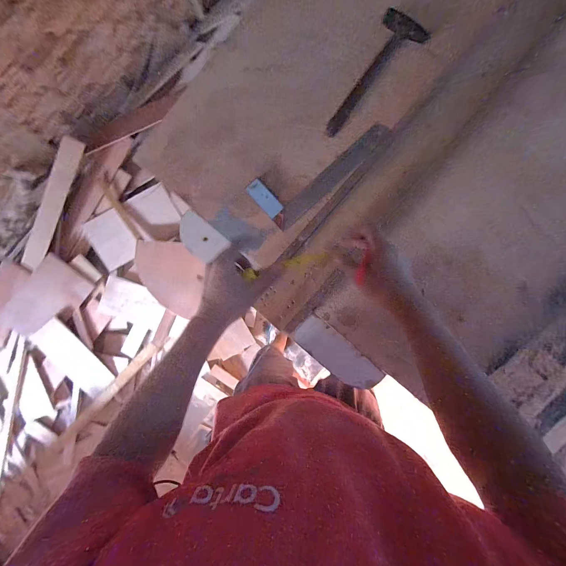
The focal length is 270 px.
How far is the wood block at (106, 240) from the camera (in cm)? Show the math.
Endpoints: (94, 217), (127, 263)
Real size ≈ 27.7 cm
Apparent size = √((127 − 94)² + (263 − 217)²) = 57 px
Depth = focal length × real size / apparent size = 270 × 27.7 / 57 = 131.2 cm
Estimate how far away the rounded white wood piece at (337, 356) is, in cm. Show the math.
Endpoints: (301, 323), (373, 386)
Real size ≈ 20.2 cm
Apparent size = √((373 − 301)² + (386 − 323)²) = 96 px
Depth = focal length × real size / apparent size = 270 × 20.2 / 96 = 56.8 cm
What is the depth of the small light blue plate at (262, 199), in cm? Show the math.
Endpoints: (250, 183), (279, 214)
Real size ≈ 9.1 cm
Apparent size = √((279 − 250)² + (214 − 183)²) = 42 px
Depth = focal length × real size / apparent size = 270 × 9.1 / 42 = 58.5 cm
